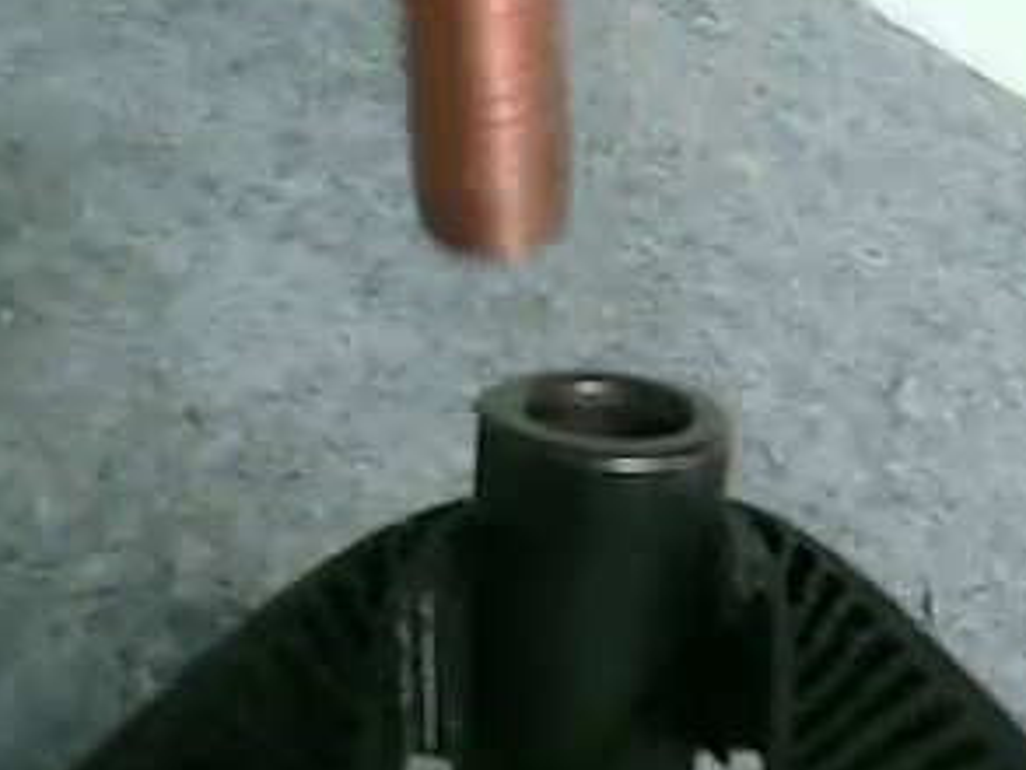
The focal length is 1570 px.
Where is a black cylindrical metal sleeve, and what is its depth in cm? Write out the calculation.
Location: (597, 523)
Edges: (462, 631), (696, 642)
Size in pixels = sqrt((696 - 462)**2 + (642 - 631)**2) = 234 px
Physical size ~ 1.7 cm
Distance from the camera = focal length * physical size / size in pixels = 1570 * 1.7 / 234 = 11.4 cm
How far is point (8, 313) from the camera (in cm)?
27.1
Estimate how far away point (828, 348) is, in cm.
34.2
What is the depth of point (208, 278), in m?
0.294
